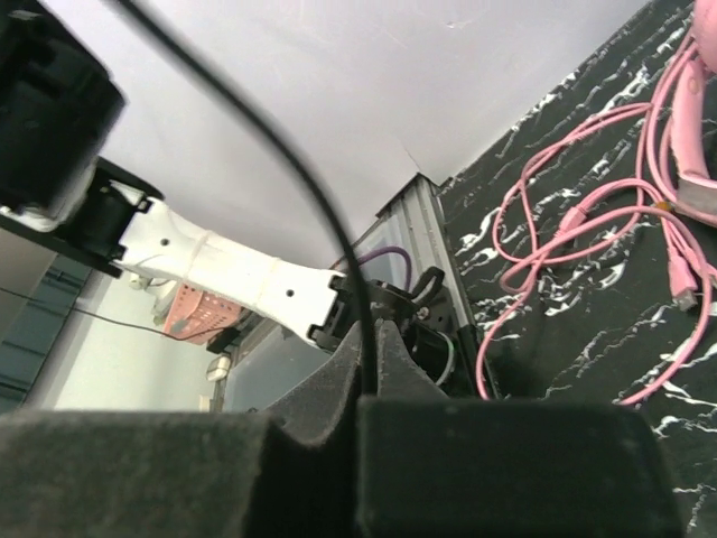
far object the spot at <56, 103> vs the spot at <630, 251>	spot at <630, 251>
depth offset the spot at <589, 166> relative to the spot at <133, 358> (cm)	-165.1
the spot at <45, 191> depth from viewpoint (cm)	21.8
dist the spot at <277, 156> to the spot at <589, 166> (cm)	40.6
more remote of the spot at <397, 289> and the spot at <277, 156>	spot at <277, 156>
